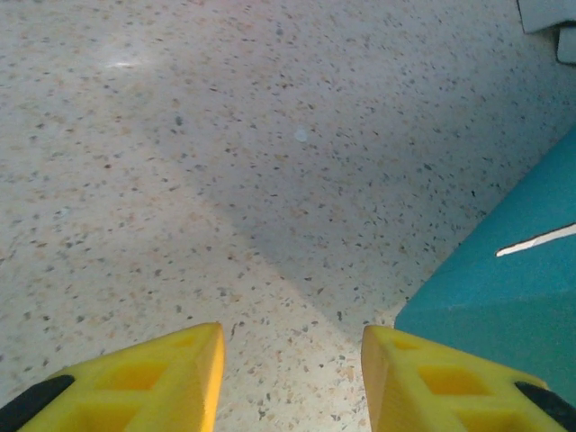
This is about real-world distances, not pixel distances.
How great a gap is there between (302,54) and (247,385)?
17.9 centimetres

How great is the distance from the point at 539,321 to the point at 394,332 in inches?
1.60

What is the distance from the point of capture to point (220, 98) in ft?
0.615

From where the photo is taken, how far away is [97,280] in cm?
14.9

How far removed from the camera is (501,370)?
2.64 inches

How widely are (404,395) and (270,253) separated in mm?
108

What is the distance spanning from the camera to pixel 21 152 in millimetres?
161

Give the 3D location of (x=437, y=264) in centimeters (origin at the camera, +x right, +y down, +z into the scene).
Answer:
(7.6, 2.5, 17.7)

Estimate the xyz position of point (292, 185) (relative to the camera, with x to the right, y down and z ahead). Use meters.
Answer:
(0.002, -0.015, 0.178)

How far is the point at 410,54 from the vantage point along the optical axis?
22.1 centimetres

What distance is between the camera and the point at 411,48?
0.730 feet

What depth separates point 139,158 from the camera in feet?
0.555

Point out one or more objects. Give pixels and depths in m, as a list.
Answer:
- box (504,288): 0.105 m

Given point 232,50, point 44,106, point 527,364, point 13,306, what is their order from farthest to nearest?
point 232,50, point 44,106, point 13,306, point 527,364

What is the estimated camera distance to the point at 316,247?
169 millimetres

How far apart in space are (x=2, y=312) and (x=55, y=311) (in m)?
0.019

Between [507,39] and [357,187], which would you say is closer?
[357,187]

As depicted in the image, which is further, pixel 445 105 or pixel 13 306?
pixel 445 105
